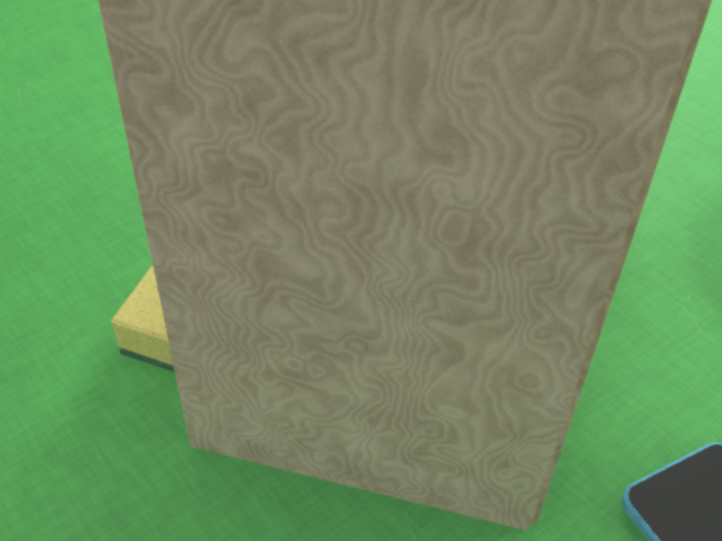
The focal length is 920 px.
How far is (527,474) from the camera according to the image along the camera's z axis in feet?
1.469

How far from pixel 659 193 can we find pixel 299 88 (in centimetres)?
42.7

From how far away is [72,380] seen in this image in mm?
544

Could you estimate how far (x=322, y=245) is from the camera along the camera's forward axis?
1.212 feet

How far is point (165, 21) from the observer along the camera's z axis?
0.310 metres

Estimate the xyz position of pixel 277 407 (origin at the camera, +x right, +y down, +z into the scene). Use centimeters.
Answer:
(-4.2, 6.9, 46.3)

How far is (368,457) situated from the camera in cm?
47.5

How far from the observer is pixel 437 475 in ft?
1.542

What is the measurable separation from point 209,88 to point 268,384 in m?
0.173

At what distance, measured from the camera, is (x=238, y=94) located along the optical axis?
32.5 centimetres

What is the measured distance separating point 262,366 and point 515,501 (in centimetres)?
14.7

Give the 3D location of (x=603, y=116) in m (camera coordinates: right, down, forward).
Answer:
(0.077, -0.049, 0.292)

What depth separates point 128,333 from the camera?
0.537 metres

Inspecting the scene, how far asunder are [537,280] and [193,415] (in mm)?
222

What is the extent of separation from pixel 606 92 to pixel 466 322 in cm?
12.6

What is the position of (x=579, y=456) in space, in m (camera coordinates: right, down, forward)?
(0.122, 0.104, 0.517)

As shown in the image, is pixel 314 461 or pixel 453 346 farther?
pixel 314 461

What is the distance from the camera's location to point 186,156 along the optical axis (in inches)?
13.92

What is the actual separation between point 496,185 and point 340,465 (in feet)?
0.721
